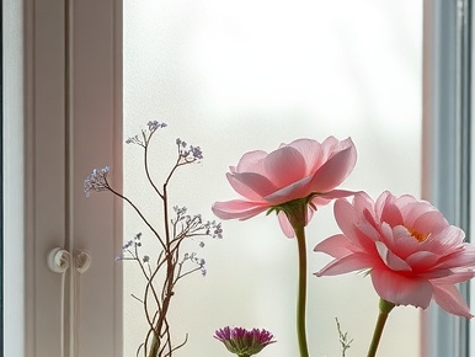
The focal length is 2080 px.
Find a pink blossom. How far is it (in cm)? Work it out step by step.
Location: (403, 250)
Edges: (336, 220), (474, 277)
Apparent span = sqrt((474 - 336)^2 + (277 - 220)^2) = 149 px
True span: about 9.6 cm
Depth = focal length * true span / apparent span = 2080 * 9.6 / 149 = 134.0 cm
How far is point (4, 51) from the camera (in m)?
1.413
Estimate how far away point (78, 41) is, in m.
1.421
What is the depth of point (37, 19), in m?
1.406
